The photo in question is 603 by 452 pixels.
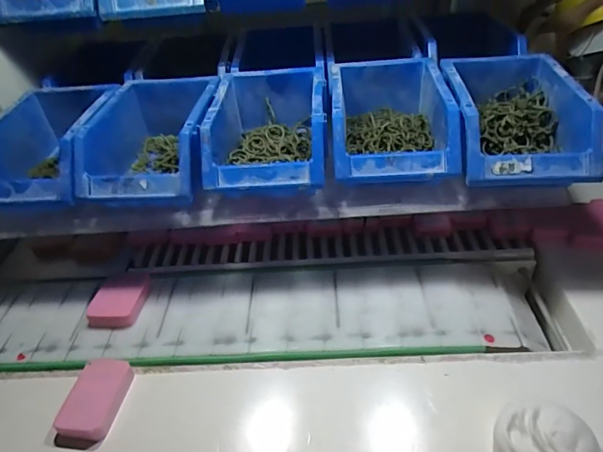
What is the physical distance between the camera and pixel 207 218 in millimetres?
461

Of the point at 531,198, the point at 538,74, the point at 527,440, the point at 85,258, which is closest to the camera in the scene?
the point at 527,440

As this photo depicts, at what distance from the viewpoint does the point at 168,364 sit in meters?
0.450

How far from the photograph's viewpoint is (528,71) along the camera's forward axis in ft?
1.687

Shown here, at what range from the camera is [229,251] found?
57.3 centimetres

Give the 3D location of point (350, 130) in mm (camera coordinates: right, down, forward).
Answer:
(58, -112, 521)

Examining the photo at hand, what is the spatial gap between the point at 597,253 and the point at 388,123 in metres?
0.292

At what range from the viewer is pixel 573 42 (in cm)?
60.3

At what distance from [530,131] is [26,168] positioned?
575 mm

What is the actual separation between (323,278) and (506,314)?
19.7 centimetres

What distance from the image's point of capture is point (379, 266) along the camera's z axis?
20.84 inches

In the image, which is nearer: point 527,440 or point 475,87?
point 527,440

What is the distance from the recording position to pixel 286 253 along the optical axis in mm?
562

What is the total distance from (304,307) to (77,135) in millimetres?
294

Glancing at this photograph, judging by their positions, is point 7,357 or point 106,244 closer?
point 7,357

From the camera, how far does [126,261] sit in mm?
569

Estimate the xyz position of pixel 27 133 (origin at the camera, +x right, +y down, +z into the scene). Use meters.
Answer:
(-0.332, -0.112, 0.538)

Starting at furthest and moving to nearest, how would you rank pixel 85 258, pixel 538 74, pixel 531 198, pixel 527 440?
pixel 85 258 → pixel 538 74 → pixel 531 198 → pixel 527 440

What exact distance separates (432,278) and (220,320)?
24.1 centimetres

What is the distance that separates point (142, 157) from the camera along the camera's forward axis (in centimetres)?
54.9

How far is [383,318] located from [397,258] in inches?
4.00

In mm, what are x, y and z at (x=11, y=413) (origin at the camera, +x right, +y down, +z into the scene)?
(-272, 176, 415)

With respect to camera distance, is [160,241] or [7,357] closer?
[7,357]
